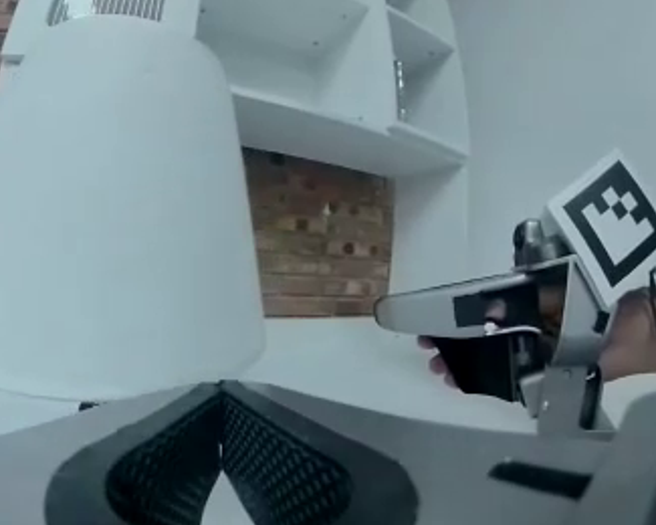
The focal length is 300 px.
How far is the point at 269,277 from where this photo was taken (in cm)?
81.5

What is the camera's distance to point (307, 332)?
81.6 centimetres

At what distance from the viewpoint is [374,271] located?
40.56 inches

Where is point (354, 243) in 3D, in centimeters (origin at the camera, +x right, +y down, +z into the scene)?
(8.1, -5.8, 97.3)

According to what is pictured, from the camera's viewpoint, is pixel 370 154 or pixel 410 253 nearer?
pixel 370 154

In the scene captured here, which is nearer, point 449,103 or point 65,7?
point 65,7

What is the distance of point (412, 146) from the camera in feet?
2.22

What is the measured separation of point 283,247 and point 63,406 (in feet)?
2.08

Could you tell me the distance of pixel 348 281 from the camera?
97.1 centimetres

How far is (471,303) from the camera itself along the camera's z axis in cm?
19.4

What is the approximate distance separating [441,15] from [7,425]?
1.29m

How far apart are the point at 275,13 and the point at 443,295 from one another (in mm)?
730

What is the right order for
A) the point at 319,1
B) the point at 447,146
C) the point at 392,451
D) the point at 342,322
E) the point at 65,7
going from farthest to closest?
the point at 342,322 > the point at 447,146 > the point at 319,1 > the point at 65,7 > the point at 392,451

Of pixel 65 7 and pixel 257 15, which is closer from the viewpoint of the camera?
pixel 65 7

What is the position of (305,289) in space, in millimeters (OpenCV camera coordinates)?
(-61, 78, 885)

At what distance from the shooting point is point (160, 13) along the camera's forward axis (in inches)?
13.08

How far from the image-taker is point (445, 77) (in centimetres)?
78.6

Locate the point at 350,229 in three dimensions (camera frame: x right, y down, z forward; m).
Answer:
(0.069, -0.100, 0.960)

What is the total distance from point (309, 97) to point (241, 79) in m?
0.20

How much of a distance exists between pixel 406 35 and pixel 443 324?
789mm

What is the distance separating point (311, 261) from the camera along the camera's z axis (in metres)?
0.89

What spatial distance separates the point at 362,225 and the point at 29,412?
3.059 ft

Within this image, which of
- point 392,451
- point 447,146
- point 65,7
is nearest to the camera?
point 392,451
